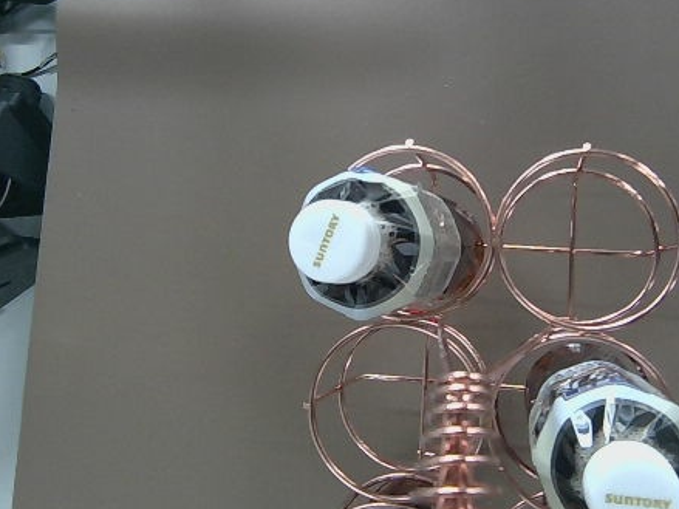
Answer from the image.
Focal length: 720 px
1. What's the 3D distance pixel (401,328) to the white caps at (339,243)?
Between pixel (401,328) and the white caps at (339,243), the distance is 0.239 m.
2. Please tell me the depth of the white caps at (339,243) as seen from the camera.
Measured from the camera, the white caps at (339,243) is 0.275 m away.
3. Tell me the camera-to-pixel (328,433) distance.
Pixel (328,433) has a depth from the camera of 0.506 m.
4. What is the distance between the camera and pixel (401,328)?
From where the picture was taken, pixel (401,328) is about 0.503 m away.
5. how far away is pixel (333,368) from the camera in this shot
The distance between the lens and pixel (333,368) is 0.508 m.
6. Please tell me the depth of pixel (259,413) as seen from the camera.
Looking through the camera, pixel (259,413) is about 0.512 m away.
